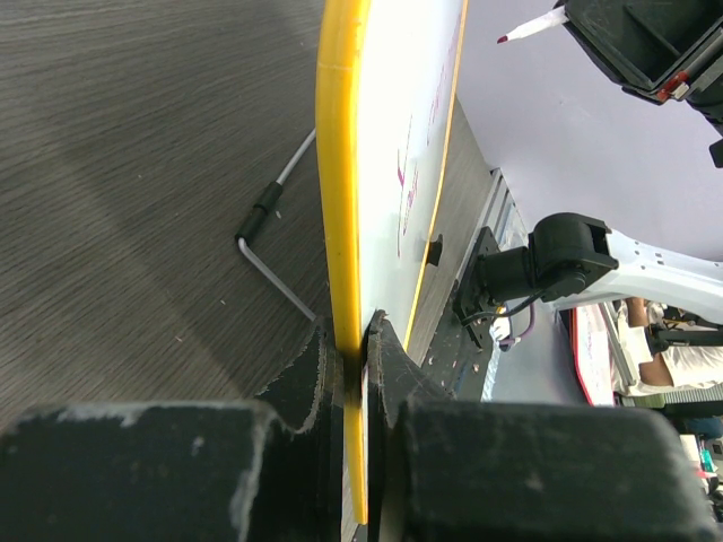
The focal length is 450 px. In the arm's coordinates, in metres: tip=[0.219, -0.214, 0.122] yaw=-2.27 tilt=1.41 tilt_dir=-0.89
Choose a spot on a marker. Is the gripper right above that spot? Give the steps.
Marker: at (556, 17)
Spot straight below the gripper: (174, 374)
Offset right in the picture ≈ 0.116 m
Offset up in the picture ≈ 0.224 m
Picture right, in the arm's axes = (cos(yaw), sin(yaw)) = (cos(-2.27), sin(-2.27)) = (-0.644, -0.765)
Picture up, in the arm's axes = (-sin(yaw), cos(yaw)) = (0.765, -0.644)
Move = offset right × picture right + offset up × picture up = 0.116 × (-0.644, -0.765) + 0.224 × (0.765, -0.644) = (0.097, -0.233) m
New position = tip + move = (0.219, -0.214) + (0.097, -0.233) = (0.316, -0.447) m
Distance to move = √(0.097² + (-0.233)²) = 0.252 m
Lined up (within 0.02 m)? 0.252 ≥ 0.02, so no
